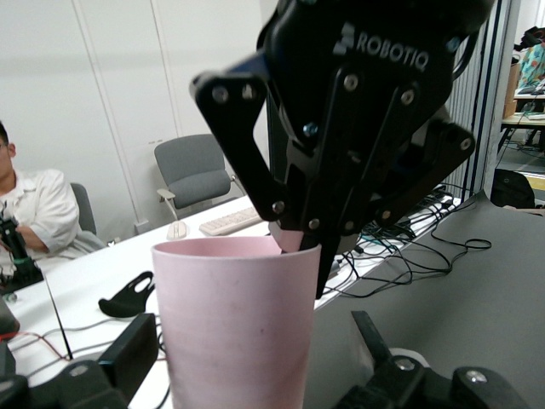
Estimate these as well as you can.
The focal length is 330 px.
The distance separating the cup @ x=234, y=328 from the fingertips is two inches.
